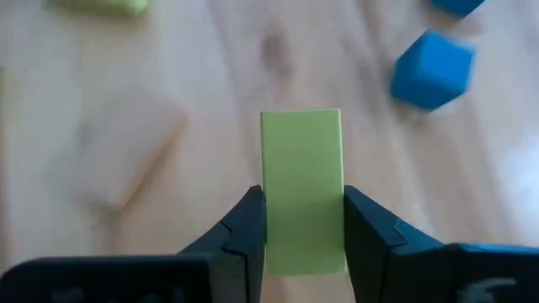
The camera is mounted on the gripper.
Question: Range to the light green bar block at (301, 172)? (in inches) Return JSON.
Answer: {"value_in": 4.0}

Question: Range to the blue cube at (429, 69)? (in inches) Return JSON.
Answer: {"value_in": 5.8}

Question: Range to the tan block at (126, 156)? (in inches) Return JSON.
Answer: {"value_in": 5.9}

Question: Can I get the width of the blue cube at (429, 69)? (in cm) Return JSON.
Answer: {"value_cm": 4.1}

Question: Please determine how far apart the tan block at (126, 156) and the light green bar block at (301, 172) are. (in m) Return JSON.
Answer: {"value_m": 0.104}

